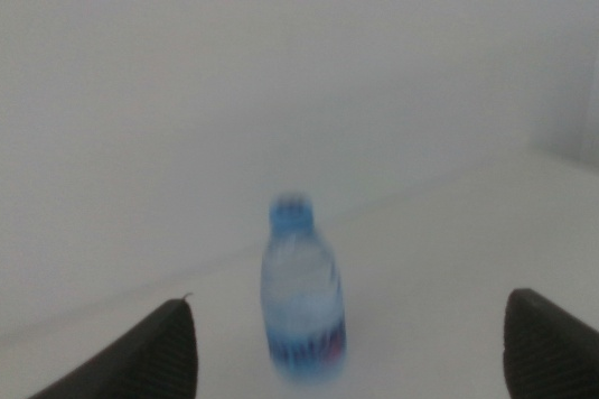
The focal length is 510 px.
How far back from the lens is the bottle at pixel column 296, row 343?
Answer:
38.3 cm
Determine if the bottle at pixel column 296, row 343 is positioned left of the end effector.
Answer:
yep
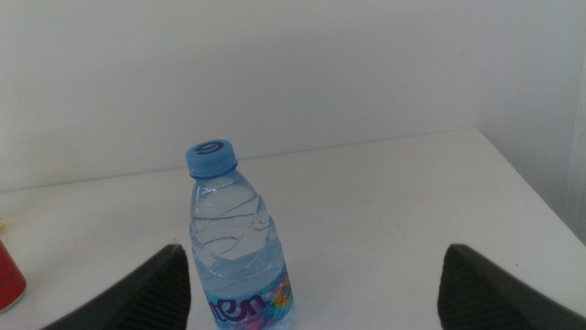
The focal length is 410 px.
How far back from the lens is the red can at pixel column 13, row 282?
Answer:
41.8 cm
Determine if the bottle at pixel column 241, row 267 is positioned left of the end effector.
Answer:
yep
